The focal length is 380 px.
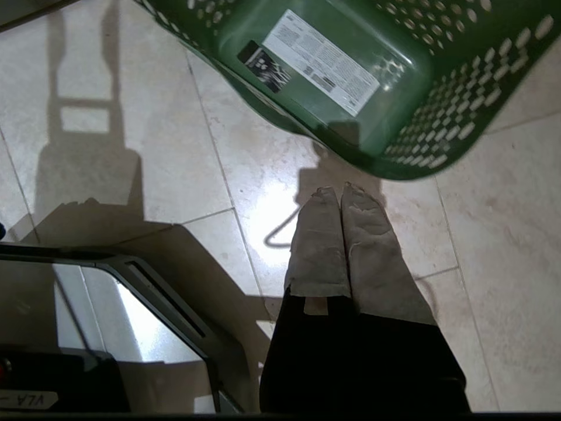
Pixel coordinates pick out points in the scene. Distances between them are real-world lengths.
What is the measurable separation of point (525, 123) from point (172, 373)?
0.641m

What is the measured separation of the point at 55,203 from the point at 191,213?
0.761 ft

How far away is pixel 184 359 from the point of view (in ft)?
1.389

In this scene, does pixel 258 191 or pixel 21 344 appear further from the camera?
pixel 258 191

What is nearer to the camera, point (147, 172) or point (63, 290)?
point (63, 290)

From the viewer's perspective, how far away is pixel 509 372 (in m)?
0.620

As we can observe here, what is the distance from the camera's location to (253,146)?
25.03 inches

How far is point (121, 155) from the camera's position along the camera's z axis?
652mm

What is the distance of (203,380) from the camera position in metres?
0.427

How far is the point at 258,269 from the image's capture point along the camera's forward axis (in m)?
0.643

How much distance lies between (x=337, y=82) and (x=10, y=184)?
580 millimetres

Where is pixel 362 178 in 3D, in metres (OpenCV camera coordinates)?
(0.135, -0.054, 0.626)

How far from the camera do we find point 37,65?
0.657m

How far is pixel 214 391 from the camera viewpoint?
0.429 meters

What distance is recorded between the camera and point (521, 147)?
599mm

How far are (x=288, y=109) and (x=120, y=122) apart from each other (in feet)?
0.930

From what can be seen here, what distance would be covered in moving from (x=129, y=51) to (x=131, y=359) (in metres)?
0.494

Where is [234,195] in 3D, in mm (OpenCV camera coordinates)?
(-79, -26, 641)

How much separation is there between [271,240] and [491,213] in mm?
373

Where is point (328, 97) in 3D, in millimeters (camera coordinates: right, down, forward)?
(78, -189, 624)

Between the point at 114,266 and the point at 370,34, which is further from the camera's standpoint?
the point at 370,34
